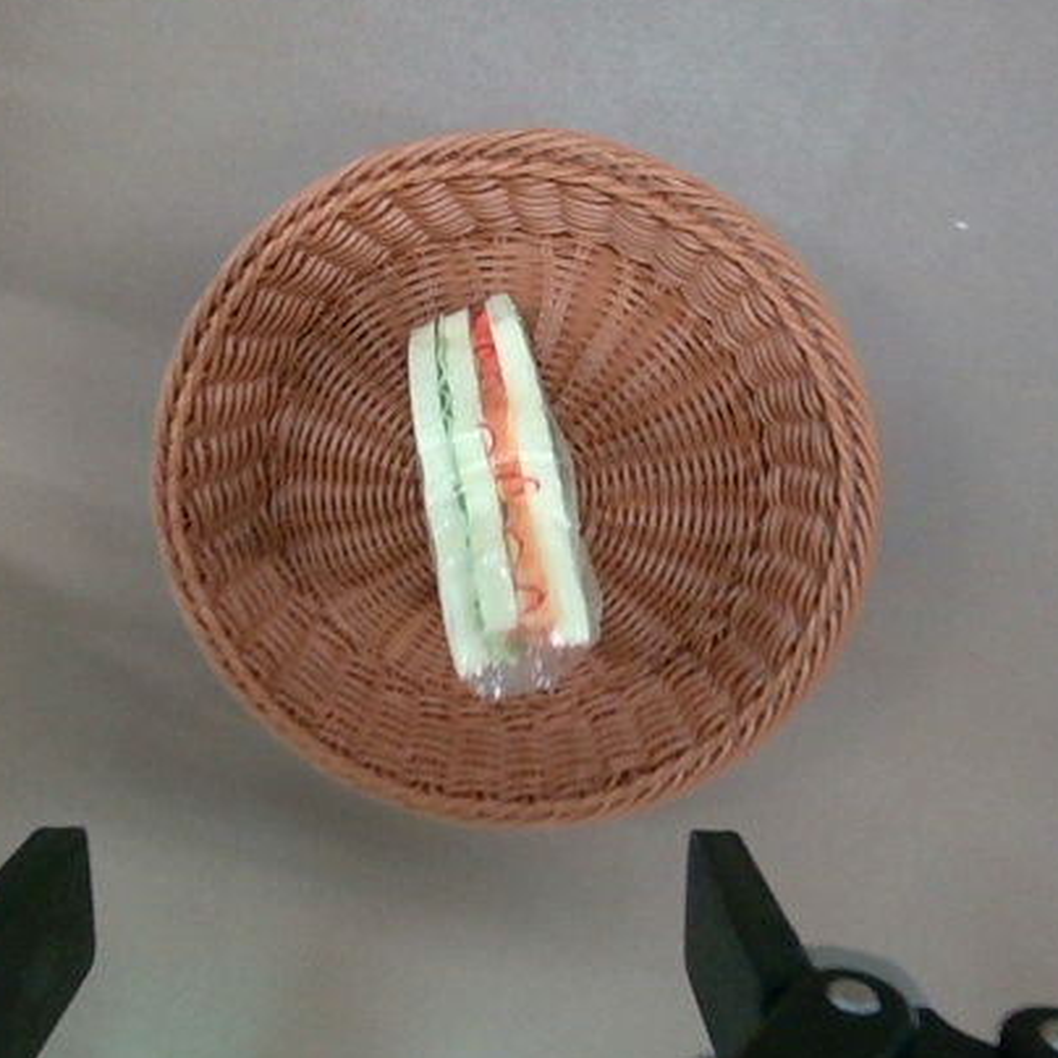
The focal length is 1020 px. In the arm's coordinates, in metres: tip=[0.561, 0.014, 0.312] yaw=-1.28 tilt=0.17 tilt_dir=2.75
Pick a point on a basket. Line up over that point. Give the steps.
Basket: pixel (703, 381)
Going straight down, the gripper lands at: (499, 493)
Gap right in the image ≈ 0.079 m
Gap up in the image ≈ 0.027 m
Image right, in the arm's axes = (cos(yaw), sin(yaw)) = (cos(-1.28), sin(-1.28)) = (0.287, -0.958)
Image up, in the arm's axes = (-sin(yaw), cos(yaw)) = (0.958, 0.287)
Move = gap right × image right + gap up × image up = 0.079 × (0.287, -0.958) + 0.027 × (0.958, 0.287) = (0.049, -0.068) m
New position = tip + move = (0.561, 0.014) + (0.049, -0.068) = (0.610, -0.054) m
Distance to move = √(0.049² + (-0.068)²) = 0.084 m
Lined up to begin with (within 0.02 m)? 0.084 ≥ 0.02, so no
